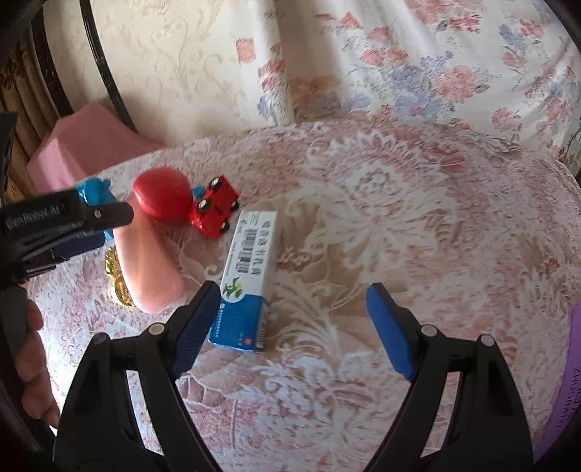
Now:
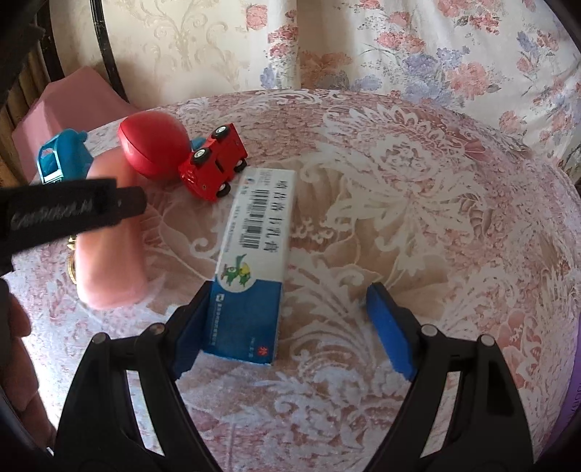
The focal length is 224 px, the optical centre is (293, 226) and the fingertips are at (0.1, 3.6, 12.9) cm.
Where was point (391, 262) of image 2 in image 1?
[355, 277]
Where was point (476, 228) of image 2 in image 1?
[442, 241]
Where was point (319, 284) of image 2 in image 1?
[297, 295]
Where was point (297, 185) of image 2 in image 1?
[280, 221]
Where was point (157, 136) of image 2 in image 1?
[164, 191]
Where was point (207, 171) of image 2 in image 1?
[209, 216]
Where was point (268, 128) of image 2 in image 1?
[260, 168]
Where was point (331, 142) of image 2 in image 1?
[311, 177]
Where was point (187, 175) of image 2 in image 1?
[195, 222]
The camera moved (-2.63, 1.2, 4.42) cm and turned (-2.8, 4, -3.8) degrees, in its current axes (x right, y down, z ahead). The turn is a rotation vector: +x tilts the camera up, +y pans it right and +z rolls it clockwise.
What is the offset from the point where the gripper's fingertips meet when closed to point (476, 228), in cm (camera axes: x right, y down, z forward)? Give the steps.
Same point in image 1: (442, 241)
Lens distortion: too large to triangulate
Depth ≈ 13.6 cm
Right of the camera ≈ 14.8 cm
Down from the camera ≈ 0.2 cm
From the fingertips = (right, down, depth) - fingertips = (14.8, 0.2, 13.6) - (0.1, 3.6, 12.9) = (14.7, -3.4, 0.7) cm
If I closed now, would that point be between the fingertips? no
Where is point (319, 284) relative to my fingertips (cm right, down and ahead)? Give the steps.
Same point in image 1: (297, 295)
Lens distortion: small
With the camera's turn undone = (297, 295) rotated by (2.8, -4, 3.8) degrees = (277, 283)
Shift in x = 277 - 319 = -42 px
Pixels from centre = 277 - 293 = -16 px
Depth = (focal length × move right - pixels from centre × move ahead) / shift = (224 × (-2.63) - (-16) × 4.42) / (-42) = (-589.12 - (-70.72)) / (-42) = -518.4 / (-42) = 12.3 cm
Right of the camera = (x - centre x) × depth / focal length = (319 - 293) × 12.3 / 224 = 1.4 cm
Down from the camera = (y - centre y) × depth / focal length = (284 - 226) × 12.3 / 224 = 3.2 cm
From the fingertips = (right, down, depth) - fingertips = (1.4, 3.2, 12.3) - (0.1, 3.6, 12.9) = (1.3, -0.4, -0.6) cm
If I closed now, would that point be between the fingertips? yes
